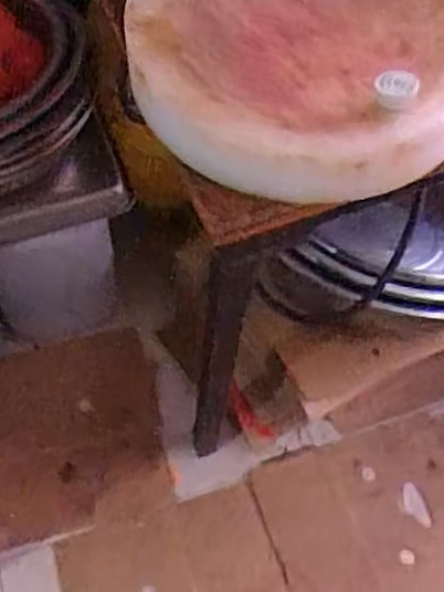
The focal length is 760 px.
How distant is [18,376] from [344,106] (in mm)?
917

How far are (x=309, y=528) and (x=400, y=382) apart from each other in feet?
1.028

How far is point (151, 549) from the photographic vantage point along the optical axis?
53.52 inches

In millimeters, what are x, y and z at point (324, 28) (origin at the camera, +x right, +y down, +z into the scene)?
(119, -312, 869)

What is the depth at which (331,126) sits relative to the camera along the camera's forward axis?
31.41 inches

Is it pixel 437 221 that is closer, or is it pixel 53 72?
pixel 53 72

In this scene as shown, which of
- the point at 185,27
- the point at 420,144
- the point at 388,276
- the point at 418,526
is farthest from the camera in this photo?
the point at 418,526

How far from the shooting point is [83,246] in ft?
4.608

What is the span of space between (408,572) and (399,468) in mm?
169

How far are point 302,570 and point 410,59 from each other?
911mm

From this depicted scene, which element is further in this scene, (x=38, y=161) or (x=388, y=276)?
(x=388, y=276)

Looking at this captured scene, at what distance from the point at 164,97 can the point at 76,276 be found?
0.660 m

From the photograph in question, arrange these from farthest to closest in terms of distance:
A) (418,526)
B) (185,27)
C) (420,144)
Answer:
(418,526)
(185,27)
(420,144)

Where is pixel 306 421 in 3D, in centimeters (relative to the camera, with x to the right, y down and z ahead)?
(15.1, 22.2, 141.7)

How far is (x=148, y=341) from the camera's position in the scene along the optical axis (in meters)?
1.479

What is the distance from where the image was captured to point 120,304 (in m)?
1.476

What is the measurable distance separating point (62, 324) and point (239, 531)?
0.493m

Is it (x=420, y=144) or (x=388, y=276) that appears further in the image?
(x=388, y=276)

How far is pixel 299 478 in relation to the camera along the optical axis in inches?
56.19

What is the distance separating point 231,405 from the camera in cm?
145.1

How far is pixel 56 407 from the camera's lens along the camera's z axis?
1.461m

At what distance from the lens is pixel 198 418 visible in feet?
4.771

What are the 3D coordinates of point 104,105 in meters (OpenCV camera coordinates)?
(-0.209, -0.339, 1.324)
